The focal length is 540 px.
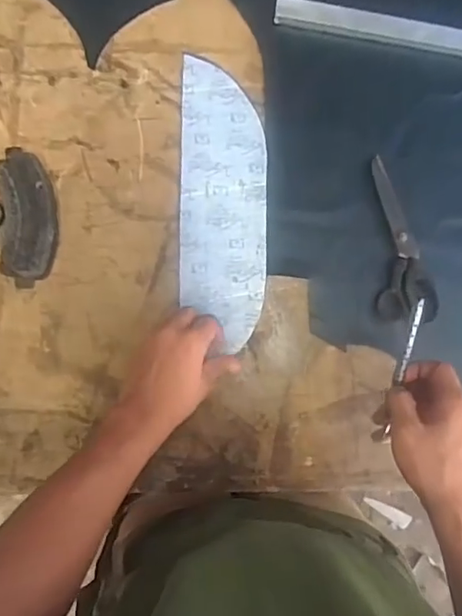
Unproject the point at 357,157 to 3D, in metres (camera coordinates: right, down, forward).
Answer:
(0.147, -0.171, 0.637)

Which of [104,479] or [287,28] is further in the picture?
[287,28]

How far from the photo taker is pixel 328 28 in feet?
2.165

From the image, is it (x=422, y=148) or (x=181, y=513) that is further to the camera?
(x=422, y=148)

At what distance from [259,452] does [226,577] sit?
229 mm

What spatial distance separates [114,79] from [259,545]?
52.0cm

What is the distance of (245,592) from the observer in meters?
0.326

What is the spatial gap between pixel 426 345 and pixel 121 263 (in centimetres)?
35.5

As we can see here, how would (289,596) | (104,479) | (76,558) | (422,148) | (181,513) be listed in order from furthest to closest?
(422,148)
(181,513)
(104,479)
(76,558)
(289,596)

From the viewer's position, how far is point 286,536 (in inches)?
16.73

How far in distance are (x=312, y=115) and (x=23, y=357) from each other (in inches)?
16.53

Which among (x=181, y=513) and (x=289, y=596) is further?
(x=181, y=513)

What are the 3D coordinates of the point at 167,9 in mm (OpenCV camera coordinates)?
(-71, -339, 662)

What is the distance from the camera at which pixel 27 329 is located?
0.578m

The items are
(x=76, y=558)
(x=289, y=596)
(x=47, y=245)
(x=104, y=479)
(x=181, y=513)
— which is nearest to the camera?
(x=289, y=596)

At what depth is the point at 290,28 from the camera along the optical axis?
660 mm

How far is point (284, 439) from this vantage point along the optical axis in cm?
57.3

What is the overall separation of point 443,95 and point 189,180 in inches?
12.65

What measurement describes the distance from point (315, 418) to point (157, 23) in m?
0.484

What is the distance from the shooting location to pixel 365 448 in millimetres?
578

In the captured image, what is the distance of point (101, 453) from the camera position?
1.435 ft

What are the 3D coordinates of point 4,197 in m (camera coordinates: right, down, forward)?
(-0.235, -0.112, 0.590)

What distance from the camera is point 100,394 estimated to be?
22.59 inches
